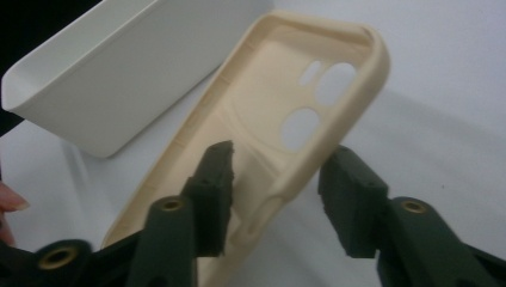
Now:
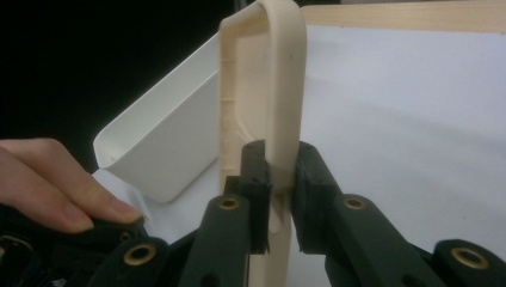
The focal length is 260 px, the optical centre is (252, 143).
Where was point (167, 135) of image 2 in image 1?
[100, 73]
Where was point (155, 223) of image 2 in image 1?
[91, 181]
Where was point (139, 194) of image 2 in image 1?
[75, 147]
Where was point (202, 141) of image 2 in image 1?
[148, 85]
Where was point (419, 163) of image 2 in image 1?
[401, 120]
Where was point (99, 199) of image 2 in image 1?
moved
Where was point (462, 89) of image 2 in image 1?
[457, 37]
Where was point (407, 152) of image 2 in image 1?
[389, 107]
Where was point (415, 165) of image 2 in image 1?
[397, 123]
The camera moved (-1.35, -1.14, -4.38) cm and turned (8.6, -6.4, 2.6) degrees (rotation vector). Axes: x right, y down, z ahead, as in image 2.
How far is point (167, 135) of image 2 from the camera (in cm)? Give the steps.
Same point in image 1: (100, 73)
Lens distortion: small
With the camera's turn undone = (100, 73) rotated by (-8.6, 6.4, -2.6) degrees = (138, 122)
Parallax in x = 138 - 167 = -29 px
Pixels from centre = 138 - 252 = -114 px
Depth = (focal length * move right - pixels from centre * move ahead) / parallax = (260 * (-1.35) - (-114) * (-4.38)) / (-29) = (-351 - 499.32) / (-29) = -850.32 / (-29) = 29.3 cm
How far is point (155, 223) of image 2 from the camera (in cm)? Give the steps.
Same point in image 1: (91, 181)
Lens distortion: small
With the camera's turn undone = (91, 181) rotated by (-8.6, 6.4, -2.6) degrees = (127, 225)
Parallax in x = 127 - 155 = -28 px
Pixels from centre = 127 - 252 = -125 px
Depth = (focal length * move right - pixels from centre * move ahead) / parallax = (260 * (-1.35) - (-125) * (-4.38)) / (-28) = (-351 - 547.5) / (-28) = -898.5 / (-28) = 32.1 cm
